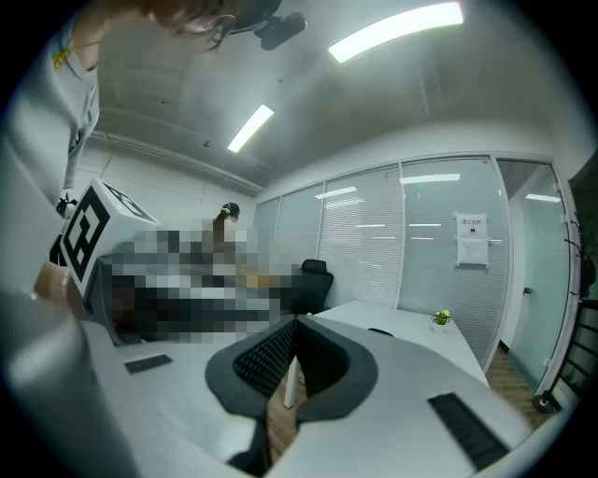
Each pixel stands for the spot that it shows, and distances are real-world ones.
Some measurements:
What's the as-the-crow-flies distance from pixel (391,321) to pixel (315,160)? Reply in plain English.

Close to 2.52 meters.

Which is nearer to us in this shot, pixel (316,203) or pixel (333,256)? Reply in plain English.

Pixel (333,256).

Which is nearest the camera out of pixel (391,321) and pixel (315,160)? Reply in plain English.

Closer: pixel (391,321)

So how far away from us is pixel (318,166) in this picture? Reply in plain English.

Close to 2.20 meters.

